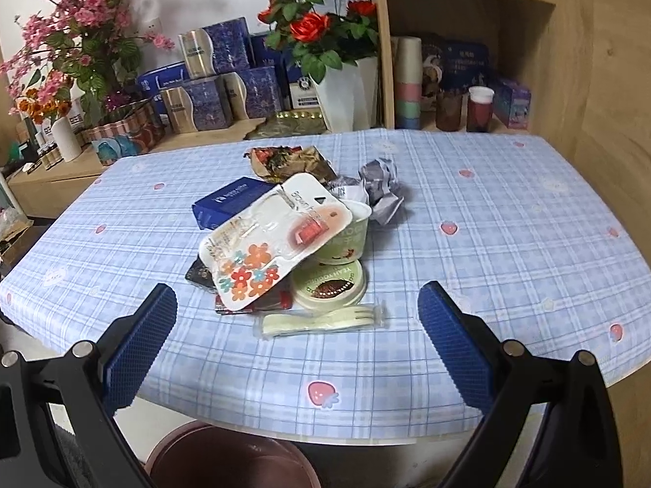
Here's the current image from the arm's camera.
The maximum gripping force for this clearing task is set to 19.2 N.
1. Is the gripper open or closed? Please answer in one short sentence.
The gripper is open.
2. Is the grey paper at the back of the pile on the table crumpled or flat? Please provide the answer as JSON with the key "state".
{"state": "crumpled"}
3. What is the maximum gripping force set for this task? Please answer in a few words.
19.2 N
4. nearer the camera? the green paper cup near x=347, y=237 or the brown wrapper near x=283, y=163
The green paper cup
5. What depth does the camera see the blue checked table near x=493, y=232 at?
0.357 m
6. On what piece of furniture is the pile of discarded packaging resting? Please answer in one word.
Table
